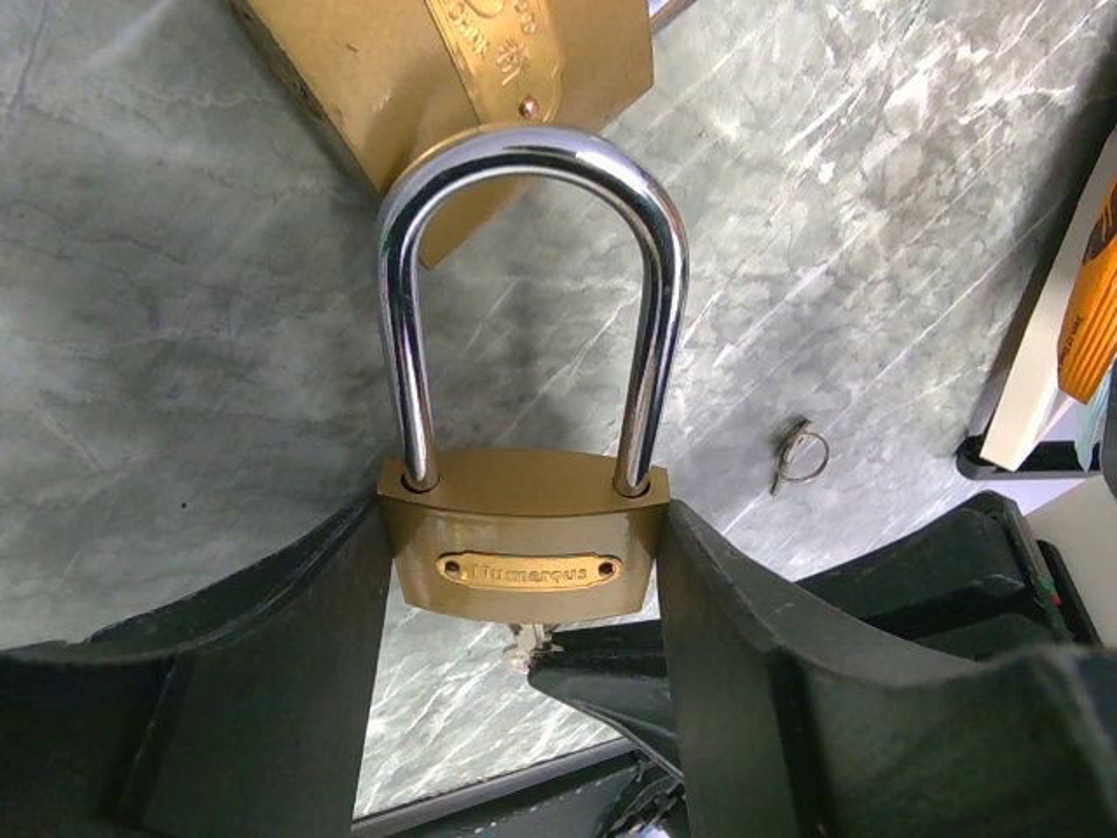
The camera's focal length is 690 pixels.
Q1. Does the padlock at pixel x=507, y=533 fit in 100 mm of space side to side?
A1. Yes.

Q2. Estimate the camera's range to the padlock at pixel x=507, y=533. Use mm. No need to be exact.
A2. 135

